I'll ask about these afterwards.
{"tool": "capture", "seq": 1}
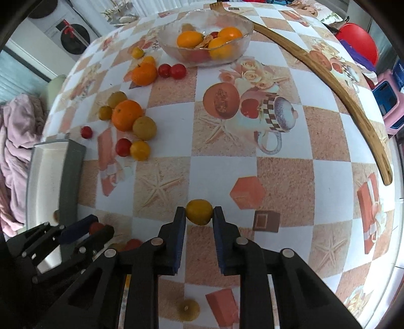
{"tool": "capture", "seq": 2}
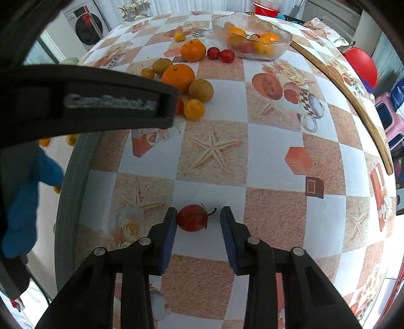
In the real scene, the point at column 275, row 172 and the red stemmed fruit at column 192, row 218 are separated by 8.6 centimetres, point to point.
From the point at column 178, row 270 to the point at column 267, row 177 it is 11.5 centimetres.
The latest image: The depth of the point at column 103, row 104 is 4.0 centimetres.
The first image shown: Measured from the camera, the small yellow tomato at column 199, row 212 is 11.2 centimetres away.
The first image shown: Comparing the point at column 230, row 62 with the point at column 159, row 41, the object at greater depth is the point at column 230, row 62.
